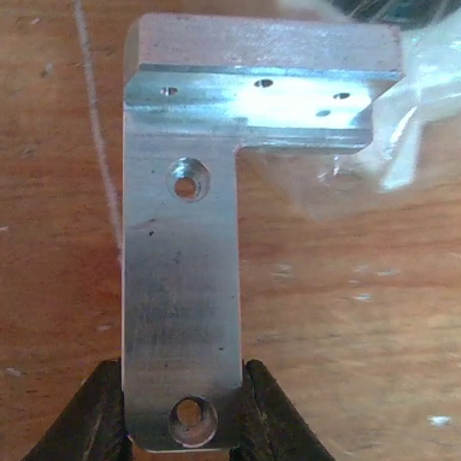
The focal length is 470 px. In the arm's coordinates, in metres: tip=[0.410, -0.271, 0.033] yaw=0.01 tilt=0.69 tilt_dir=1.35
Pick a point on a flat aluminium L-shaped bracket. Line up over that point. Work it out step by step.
Flat aluminium L-shaped bracket: at (201, 248)
Going straight down, the gripper lands at: (182, 382)
Error right in the image ~ 0.000 m
Error up in the image ~ 0.025 m
Image right, in the arm's axes = (cos(yaw), sin(yaw)) = (cos(0.01), sin(0.01)) = (1.000, 0.010)
Image up, in the arm's axes = (-sin(yaw), cos(yaw)) = (-0.010, 1.000)
Move = error right * image right + error up * image up = 0.000 * (1.000, 0.010) + 0.025 * (-0.010, 1.000) = (0.000, 0.025) m
Target = tip + move = (0.410, -0.271) + (0.000, 0.025) = (0.410, -0.246) m
Distance to move = sqrt(0.000**2 + 0.025**2) = 0.025 m
Already lined up (within 0.02 m)? 0.025 >= 0.02, so no
